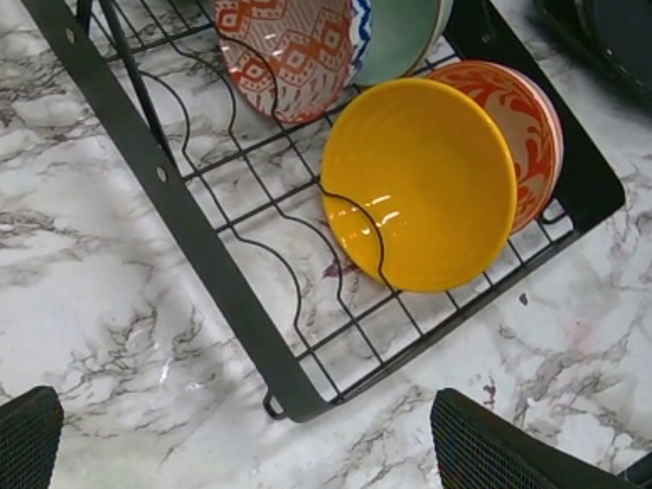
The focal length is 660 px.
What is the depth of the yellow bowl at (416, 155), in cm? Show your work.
True size: about 12.3 cm
Edges: (418, 80), (418, 290)
Apparent size = 290 - 80 = 210 px
Distance from the camera = focal length * true size / apparent size = 660 * 12.3 / 210 = 38.7 cm
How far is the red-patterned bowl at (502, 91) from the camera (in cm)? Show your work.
True size: about 9.4 cm
Edges: (473, 61), (549, 200)
Apparent size = sqrt((549 - 473)^2 + (200 - 61)^2) = 158 px
Distance from the camera = focal length * true size / apparent size = 660 * 9.4 / 158 = 39.3 cm
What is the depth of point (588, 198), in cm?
46.9
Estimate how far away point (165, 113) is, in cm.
43.0
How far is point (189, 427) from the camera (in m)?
0.376
